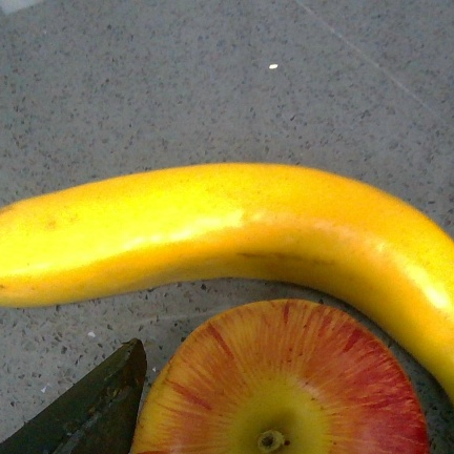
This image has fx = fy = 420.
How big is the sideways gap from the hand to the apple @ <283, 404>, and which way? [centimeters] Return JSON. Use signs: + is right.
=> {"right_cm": -0.8}
